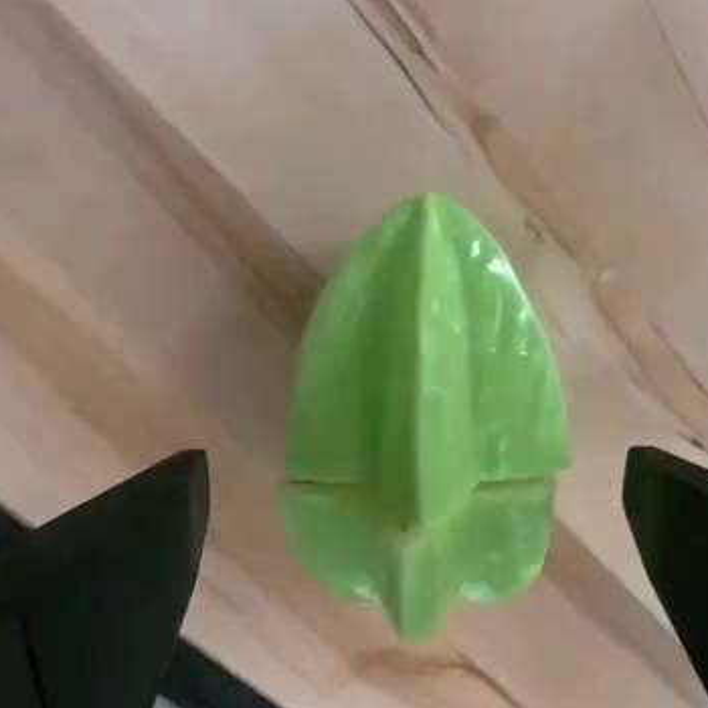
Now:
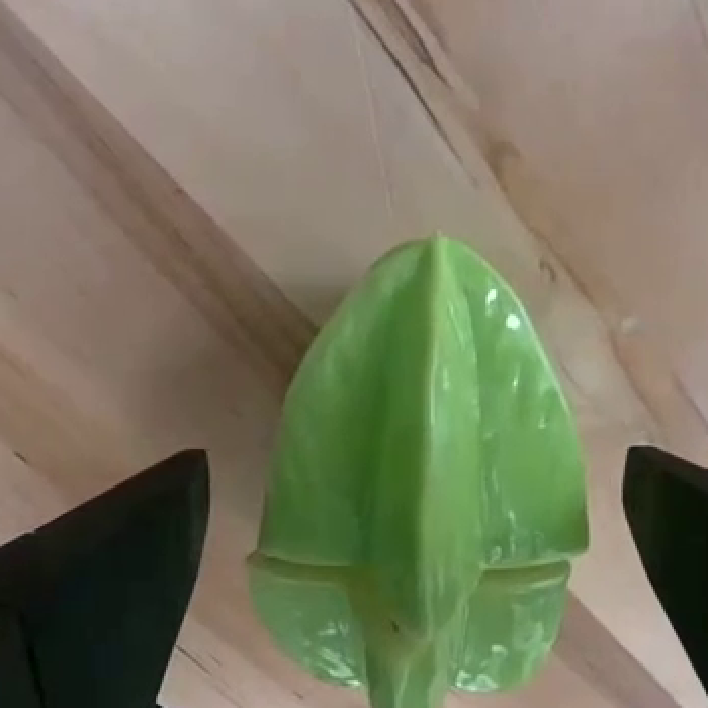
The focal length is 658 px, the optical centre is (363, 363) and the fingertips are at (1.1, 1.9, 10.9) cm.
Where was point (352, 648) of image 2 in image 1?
[362, 551]
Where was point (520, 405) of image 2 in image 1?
[504, 336]
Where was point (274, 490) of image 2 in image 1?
[294, 422]
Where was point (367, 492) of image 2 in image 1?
[373, 416]
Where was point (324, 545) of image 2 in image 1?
[339, 464]
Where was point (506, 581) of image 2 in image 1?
[496, 491]
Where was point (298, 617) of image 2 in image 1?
[321, 530]
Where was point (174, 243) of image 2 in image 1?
[205, 214]
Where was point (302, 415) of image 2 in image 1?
[316, 355]
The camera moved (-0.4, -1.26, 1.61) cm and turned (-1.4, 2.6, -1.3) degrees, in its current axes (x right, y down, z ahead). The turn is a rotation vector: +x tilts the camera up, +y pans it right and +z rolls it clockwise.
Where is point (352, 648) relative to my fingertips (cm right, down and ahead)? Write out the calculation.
Match in image 1: (362, 551)
Lens distortion: small
With the camera's turn undone = (362, 551) rotated by (1.4, -2.6, 1.3) degrees = (328, 534)
Disparity in y = 534 − 648 = -114 px
Pixels from centre = 534 − 363 = 171 px
Depth = (focal length × move down − pixels from centre × move ahead) ÷ disparity = (658 × (-1.26) − 171 × 1.61) ÷ (-114) = (-829.08 − 275.31) ÷ (-114) = -1104.39 ÷ (-114) = 9.7 cm
Right of the camera = (x − centre x) × depth ÷ focal length = (352 − 363) × 9.7 ÷ 658 = -0.2 cm
Down from the camera = (y − centre y) × depth ÷ focal length = (648 − 363) × 9.7 ÷ 658 = 4.2 cm
Offset = (right, down, depth) − fingertips = (-0.2, 4.2, 9.7) − (1.1, 1.9, 10.9) = (-1.3, 2.3, -1.2) cm
Between the fingers? maybe
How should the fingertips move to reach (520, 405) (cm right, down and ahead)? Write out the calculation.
Match in image 1: (504, 336)
Lens distortion: small
With the camera's turn undone = (504, 336) rotated by (1.4, -2.6, 1.3) degrees = (474, 323)
Disparity in y = 323 − 405 = -82 px
Pixels from centre = 323 − 363 = -40 px
Depth = (focal length × move down − pixels from centre × move ahead) ÷ disparity = (658 × (-1.26) − (-40) × 1.61) ÷ (-82) = (-829.08 − (-64.4)) ÷ (-82) = -764.68 ÷ (-82) = 9.3 cm
Right of the camera = (x − centre x) × depth ÷ focal length = (520 − 363) × 9.3 ÷ 658 = 2.2 cm
Down from the camera = (y − centre y) × depth ÷ focal length = (405 − 363) × 9.3 ÷ 658 = 0.6 cm
Offset = (right, down, depth) − fingertips = (2.2, 0.6, 9.3) − (1.1, 1.9, 10.9) = (1.1, -1.3, -1.6) cm
Between the fingers? maybe
